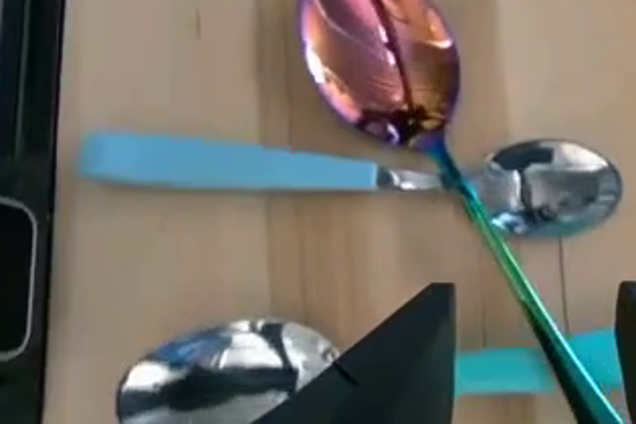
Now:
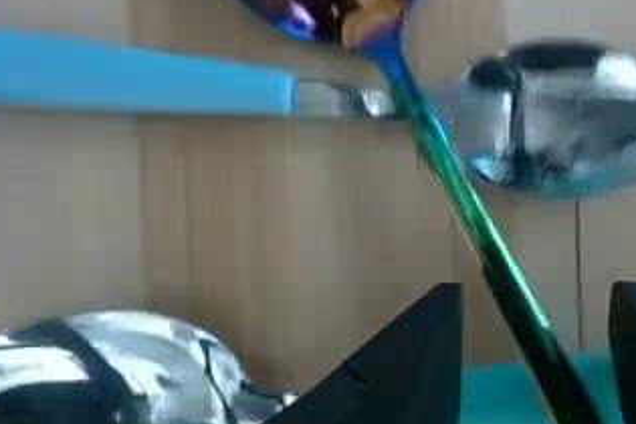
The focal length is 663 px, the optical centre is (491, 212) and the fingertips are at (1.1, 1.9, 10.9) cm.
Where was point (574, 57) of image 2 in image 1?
[556, 148]
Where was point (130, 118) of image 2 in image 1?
[261, 193]
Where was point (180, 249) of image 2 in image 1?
[295, 276]
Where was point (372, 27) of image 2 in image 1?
[428, 132]
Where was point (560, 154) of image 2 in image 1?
[552, 209]
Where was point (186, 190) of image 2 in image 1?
[299, 238]
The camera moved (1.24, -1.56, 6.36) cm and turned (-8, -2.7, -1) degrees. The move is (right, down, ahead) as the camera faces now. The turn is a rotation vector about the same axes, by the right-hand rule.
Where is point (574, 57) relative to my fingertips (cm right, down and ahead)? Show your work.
Same point in image 1: (556, 148)
Lens distortion: small, but the parallax is too slight for a reliable depth
Estimated depth ≈ 11.1 cm
Right of the camera = (x - centre x) × depth / focal length = (574 - 491) × 11.1 / 663 = 1.4 cm
Down from the camera = (y - centre y) × depth / focal length = (57 - 212) × 11.1 / 663 = -2.6 cm
Offset = (right, down, depth) - fingertips = (1.4, -2.6, 11.1) - (1.1, 1.9, 10.9) = (0.3, -4.5, 0.2) cm
Would the fingertips close on that exact spot? no
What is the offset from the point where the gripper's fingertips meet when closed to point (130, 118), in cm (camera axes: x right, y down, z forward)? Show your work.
Same point in image 1: (261, 193)
Lens distortion: small
Corrected for the turn = (261, 193) rotated by (8, 2.7, 1) degrees = (294, 97)
Disparity in x = 294 - 130 = 164 px
Pixels from centre = 294 - 491 = -197 px
Depth = (focal length × move right - pixels from centre × move ahead) / disparity = (663 × 1.24 - (-197) × 6.36) / 164 = (822.12 - (-1252.92)) / 164 = 2075.04 / 164 = 12.7 cm
Right of the camera = (x - centre x) × depth / focal length = (130 - 491) × 12.7 / 663 = -6.9 cm
Down from the camera = (y - centre y) × depth / focal length = (118 - 212) × 12.7 / 663 = -1.8 cm
Offset = (right, down, depth) - fingertips = (-6.9, -1.8, 12.7) - (1.1, 1.9, 10.9) = (-8.0, -3.7, 1.8) cm
Would the fingertips close on that exact spot? no
